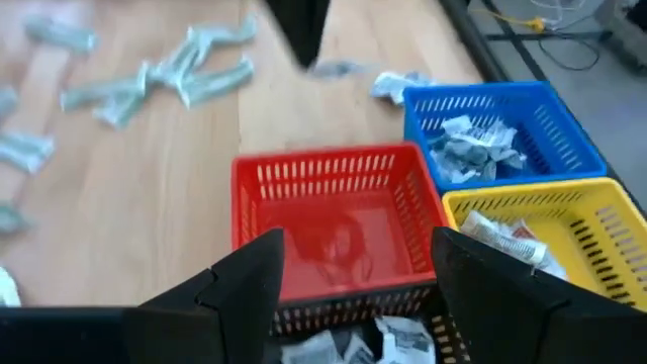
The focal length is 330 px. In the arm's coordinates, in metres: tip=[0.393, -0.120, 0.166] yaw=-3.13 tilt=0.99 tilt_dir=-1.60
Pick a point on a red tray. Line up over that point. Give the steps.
Red tray: at (334, 228)
Spot straight below the gripper: (327, 332)
Gap right in the picture: about 0.007 m
Gap up in the picture: about 0.089 m
Picture right, in the arm's axes = (cos(yaw), sin(yaw)) = (cos(-3.13), sin(-3.13)) = (-1.000, -0.012)
Picture up, in the arm's axes = (-sin(yaw), cos(yaw)) = (0.012, -1.000)
Move = gap right * picture right + gap up * picture up = 0.007 * (-1.000, -0.012) + 0.089 * (0.012, -1.000) = (-0.006, -0.089) m
Target = tip + move = (0.393, -0.120) + (-0.006, -0.089) = (0.387, -0.209) m
Distance to move = sqrt((-0.006)^2 + (-0.089)^2) = 0.089 m
Lined up already (within 0.02 m)? 0.089 >= 0.02, so no
